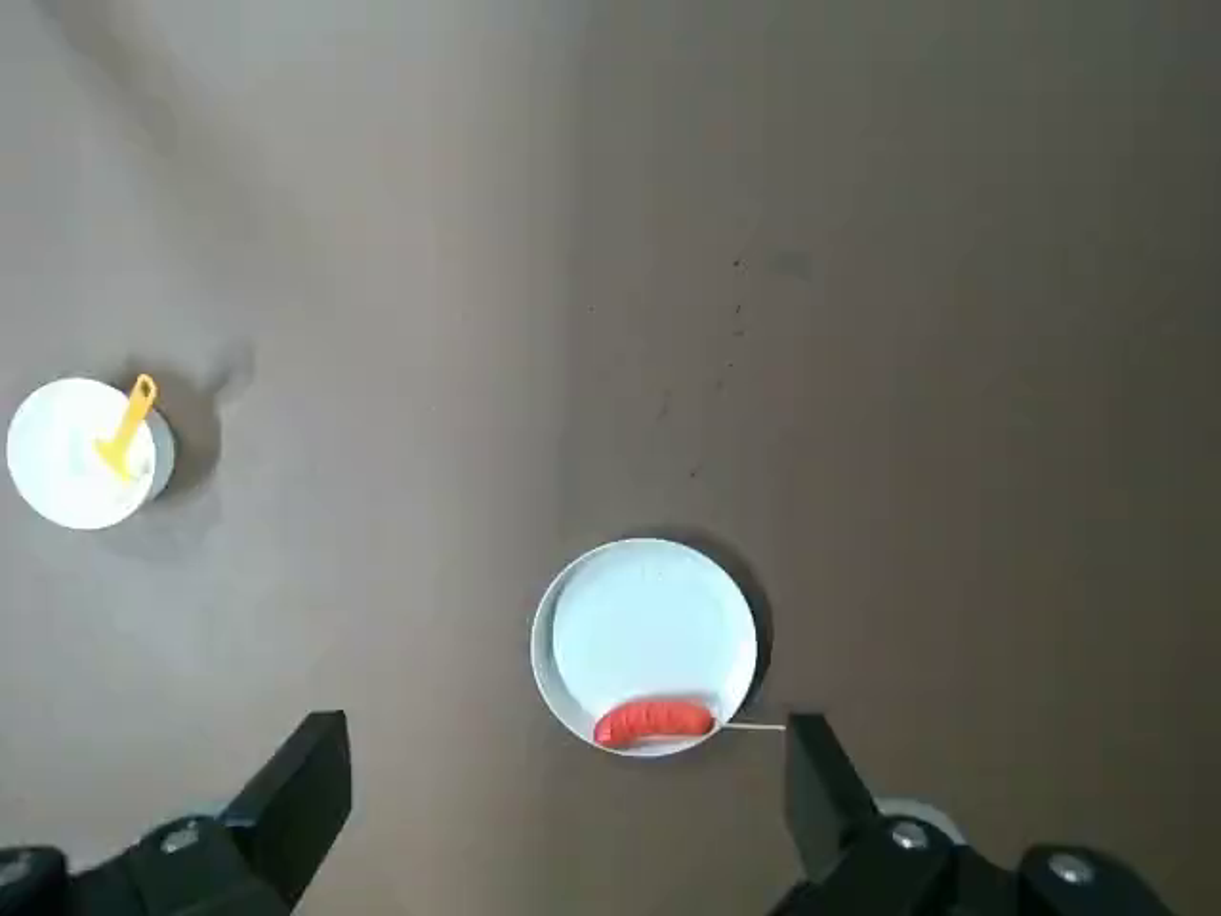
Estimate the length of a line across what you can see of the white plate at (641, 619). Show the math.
Real span ~ 18.2 cm
Edge pixels: (567, 724), (722, 569)
Apparent span = sqrt((722 - 567)**2 + (724 - 569)**2) = 219 px
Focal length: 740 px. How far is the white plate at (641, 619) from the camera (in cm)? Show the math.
Distance from the camera = focal length * real span / apparent span = 740 * 18.2 / 219 = 61.5 cm
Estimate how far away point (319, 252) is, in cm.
60.1
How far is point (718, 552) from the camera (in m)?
0.609
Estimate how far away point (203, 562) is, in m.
0.627
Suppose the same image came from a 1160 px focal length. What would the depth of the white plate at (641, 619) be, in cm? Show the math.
Distance from the camera = focal length * real span / apparent span = 1160 * 18.2 / 219 = 96.4 cm
